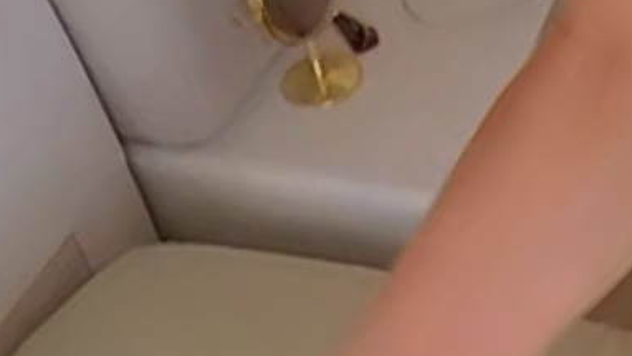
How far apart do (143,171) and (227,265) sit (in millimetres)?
121

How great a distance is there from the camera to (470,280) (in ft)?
1.243

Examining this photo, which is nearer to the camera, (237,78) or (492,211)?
(492,211)

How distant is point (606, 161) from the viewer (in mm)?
381

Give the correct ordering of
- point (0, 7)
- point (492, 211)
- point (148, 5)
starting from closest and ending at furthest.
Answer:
point (492, 211) < point (148, 5) < point (0, 7)

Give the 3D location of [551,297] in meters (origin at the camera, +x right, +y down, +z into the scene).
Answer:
(0.088, 0.044, 0.382)

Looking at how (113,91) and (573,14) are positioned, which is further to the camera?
(113,91)

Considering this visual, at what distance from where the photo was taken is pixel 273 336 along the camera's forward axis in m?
0.723

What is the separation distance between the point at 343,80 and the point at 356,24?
6.8 centimetres

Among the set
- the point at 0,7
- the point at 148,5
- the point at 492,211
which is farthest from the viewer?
the point at 0,7

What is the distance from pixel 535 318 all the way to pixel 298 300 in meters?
0.366

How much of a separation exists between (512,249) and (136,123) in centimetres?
47.1

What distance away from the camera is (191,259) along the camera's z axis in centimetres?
76.4

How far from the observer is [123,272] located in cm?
76.1

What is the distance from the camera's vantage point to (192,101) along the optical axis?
78.8 cm

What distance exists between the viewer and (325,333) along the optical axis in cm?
72.7

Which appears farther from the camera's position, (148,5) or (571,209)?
(148,5)

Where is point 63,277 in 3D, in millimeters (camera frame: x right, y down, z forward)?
(-185, 72, 770)

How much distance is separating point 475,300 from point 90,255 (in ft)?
1.543

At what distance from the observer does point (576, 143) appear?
38.1 centimetres

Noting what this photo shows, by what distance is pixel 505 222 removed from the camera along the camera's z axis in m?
0.381

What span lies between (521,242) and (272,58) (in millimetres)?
517

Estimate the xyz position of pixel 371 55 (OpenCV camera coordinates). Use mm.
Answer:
(47, -103, 865)
